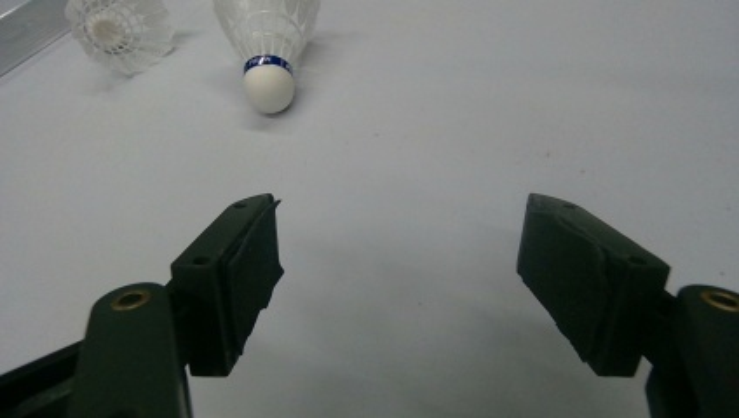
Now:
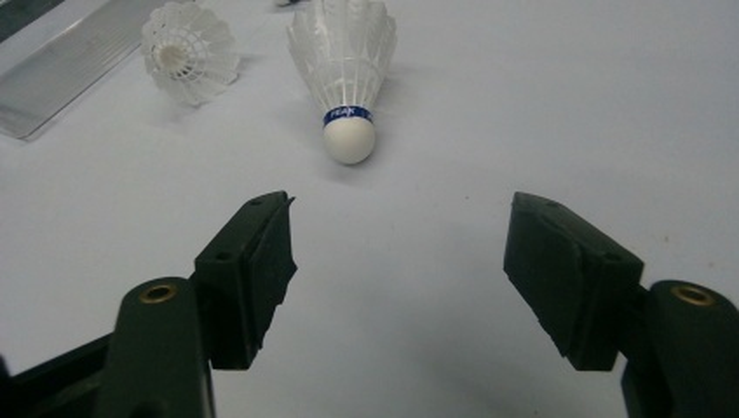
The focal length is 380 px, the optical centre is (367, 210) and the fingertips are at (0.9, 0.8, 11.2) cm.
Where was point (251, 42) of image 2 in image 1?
[191, 19]
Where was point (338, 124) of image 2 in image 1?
[256, 71]
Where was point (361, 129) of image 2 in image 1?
[279, 77]
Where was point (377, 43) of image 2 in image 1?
[296, 1]
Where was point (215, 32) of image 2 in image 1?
[149, 5]
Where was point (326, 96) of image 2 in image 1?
[246, 48]
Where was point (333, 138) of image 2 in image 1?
[251, 84]
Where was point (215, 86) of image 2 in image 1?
[149, 58]
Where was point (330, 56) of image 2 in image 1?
[248, 10]
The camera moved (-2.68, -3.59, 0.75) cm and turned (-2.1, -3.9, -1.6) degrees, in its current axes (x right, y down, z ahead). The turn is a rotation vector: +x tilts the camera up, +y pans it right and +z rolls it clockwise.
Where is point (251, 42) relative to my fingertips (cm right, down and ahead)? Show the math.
In image 1: (191, 19)
Lens distortion: small
Corrected for the turn = (191, 19) rotated by (2.1, 3.9, 1.6) degrees = (224, 2)
Parallax in y = 2 − 42 = -40 px
Pixels from centre = 2 − 210 = -208 px
Depth = (focal length × move down − pixels from centre × move ahead) ÷ parallax = (380 × (-3.59) − (-208) × 0.75) ÷ (-40) = (-1364.2 − (-156)) ÷ (-40) = -1208.2 ÷ (-40) = 30.2 cm
Right of the camera = (x − centre x) × depth ÷ focal length = (251 − 367) × 30.2 ÷ 380 = -9.2 cm
Down from the camera = (y − centre y) × depth ÷ focal length = (42 − 210) × 30.2 ÷ 380 = -13.4 cm
Offset = (right, down, depth) − fingertips = (-9.2, -13.4, 30.2) − (0.9, 0.8, 11.2) = (-10.1, -14.2, 19.0) cm
Between the fingers? no
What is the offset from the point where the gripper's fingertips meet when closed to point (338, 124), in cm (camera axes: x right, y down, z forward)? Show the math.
In image 1: (256, 71)
Lens distortion: small
Corrected for the turn = (256, 71) rotated by (2.1, 3.9, 1.6) degrees = (286, 55)
Parallax in y = 55 − 124 = -69 px
Pixels from centre = 55 − 210 = -155 px
Depth = (focal length × move down − pixels from centre × move ahead) ÷ parallax = (380 × (-3.59) − (-155) × 0.75) ÷ (-69) = (-1364.2 − (-116.25)) ÷ (-69) = -1247.95 ÷ (-69) = 18.1 cm
Right of the camera = (x − centre x) × depth ÷ focal length = (338 − 367) × 18.1 ÷ 380 = -1.4 cm
Down from the camera = (y − centre y) × depth ÷ focal length = (124 − 210) × 18.1 ÷ 380 = -4.1 cm
Offset = (right, down, depth) − fingertips = (-1.4, -4.1, 18.1) − (0.9, 0.8, 11.2) = (-2.3, -4.9, 6.9) cm
Between the fingers? no
